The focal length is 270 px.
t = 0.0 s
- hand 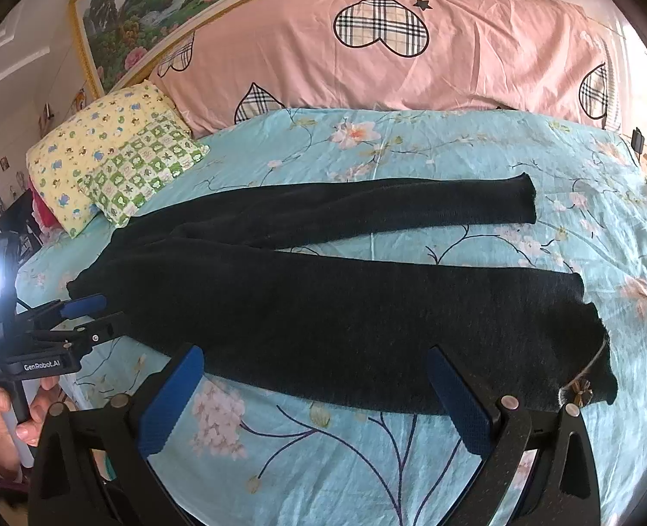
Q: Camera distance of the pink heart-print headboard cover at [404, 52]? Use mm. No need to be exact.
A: Its depth is about 423 mm.
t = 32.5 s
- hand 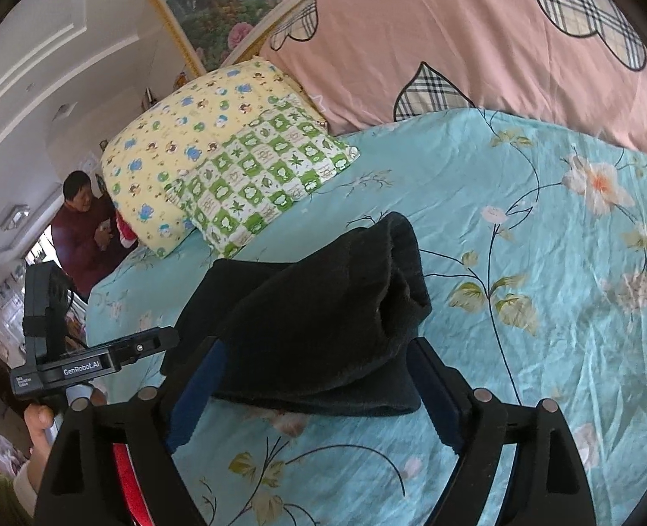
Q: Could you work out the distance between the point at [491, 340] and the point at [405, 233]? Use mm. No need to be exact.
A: Close to 104 mm.
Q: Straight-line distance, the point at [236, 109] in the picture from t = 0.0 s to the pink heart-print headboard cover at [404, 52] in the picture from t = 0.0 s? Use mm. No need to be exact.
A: Roughly 467 mm.
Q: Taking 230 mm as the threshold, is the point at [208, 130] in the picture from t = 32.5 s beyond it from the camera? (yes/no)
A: yes
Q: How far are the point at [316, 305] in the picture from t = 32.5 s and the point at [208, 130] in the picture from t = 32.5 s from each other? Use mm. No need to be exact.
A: Roughly 524 mm.
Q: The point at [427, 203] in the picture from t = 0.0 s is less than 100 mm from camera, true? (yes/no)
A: no
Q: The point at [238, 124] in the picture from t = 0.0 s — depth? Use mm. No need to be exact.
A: I'd say 643 mm.
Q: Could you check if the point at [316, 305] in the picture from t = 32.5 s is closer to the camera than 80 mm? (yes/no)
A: no
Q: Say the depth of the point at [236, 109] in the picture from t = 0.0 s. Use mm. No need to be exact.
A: Roughly 624 mm.
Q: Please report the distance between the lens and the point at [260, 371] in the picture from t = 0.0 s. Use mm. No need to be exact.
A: That's 167 mm.
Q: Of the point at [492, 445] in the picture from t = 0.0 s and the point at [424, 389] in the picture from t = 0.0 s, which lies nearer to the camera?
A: It's the point at [492, 445] in the picture from t = 0.0 s.
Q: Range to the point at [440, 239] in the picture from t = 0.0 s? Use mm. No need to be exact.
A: 220 mm.
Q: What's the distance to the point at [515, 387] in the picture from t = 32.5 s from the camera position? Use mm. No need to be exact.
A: 127 mm.
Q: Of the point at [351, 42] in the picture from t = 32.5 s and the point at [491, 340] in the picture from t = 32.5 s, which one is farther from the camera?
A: The point at [351, 42] in the picture from t = 32.5 s is further away.
